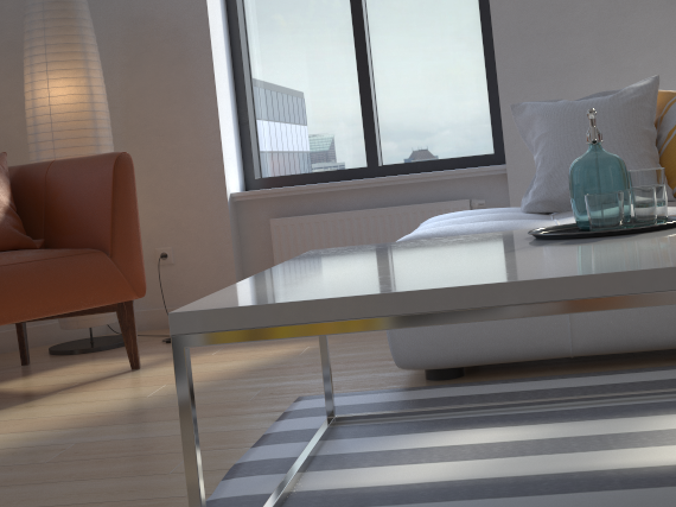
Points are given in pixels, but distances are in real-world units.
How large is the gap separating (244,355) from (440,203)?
1.33m

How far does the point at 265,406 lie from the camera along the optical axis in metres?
3.01

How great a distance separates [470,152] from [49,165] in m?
2.08

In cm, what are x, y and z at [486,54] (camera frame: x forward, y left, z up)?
(501, -72, 96)

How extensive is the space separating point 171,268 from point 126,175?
3.96 feet

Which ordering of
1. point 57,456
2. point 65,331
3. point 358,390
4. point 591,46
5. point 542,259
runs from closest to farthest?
point 542,259
point 57,456
point 358,390
point 591,46
point 65,331

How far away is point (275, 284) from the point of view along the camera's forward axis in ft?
5.96

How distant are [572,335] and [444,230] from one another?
1.55 feet

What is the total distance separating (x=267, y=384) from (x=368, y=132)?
6.85ft

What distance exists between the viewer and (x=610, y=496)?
1.84 m

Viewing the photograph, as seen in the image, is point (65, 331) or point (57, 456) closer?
point (57, 456)

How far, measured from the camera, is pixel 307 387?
3208 millimetres

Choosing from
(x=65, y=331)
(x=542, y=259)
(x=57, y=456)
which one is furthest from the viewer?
(x=65, y=331)

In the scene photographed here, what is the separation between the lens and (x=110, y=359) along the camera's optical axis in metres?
4.25

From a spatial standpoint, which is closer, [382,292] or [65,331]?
[382,292]

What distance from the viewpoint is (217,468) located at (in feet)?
7.89

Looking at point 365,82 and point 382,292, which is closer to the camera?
point 382,292

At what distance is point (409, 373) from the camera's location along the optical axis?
128 inches

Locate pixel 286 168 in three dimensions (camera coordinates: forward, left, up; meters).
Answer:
(5.35, 0.26, 0.43)

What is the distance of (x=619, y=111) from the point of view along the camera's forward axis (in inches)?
138

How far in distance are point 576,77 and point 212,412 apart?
8.12ft

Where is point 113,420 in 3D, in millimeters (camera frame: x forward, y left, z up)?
(3054, 632, -469)

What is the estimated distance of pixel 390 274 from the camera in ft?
5.77
